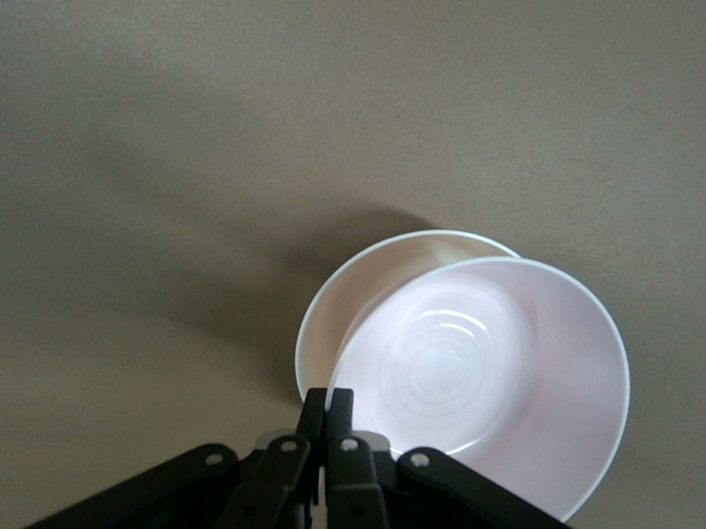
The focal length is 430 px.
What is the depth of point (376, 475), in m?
0.105
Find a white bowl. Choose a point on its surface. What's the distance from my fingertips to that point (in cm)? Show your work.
Where the fingertips would meet: pixel (329, 430), depth ~ 16.4 cm
White bowl: pixel (491, 363), depth ~ 18.9 cm
Ahead = object depth - fingertip depth = 18.9 - 16.4 = 2.5 cm
Right of the fingertips ~ 7.0 cm
Down from the fingertips ~ -2.1 cm
Total distance = sqrt(ahead**2 + right**2 + down**2) = sqrt(2.5**2 + 7.0**2 + (-2.1)**2) = 7.7 cm
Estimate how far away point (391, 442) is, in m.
0.188
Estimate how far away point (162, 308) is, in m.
0.213
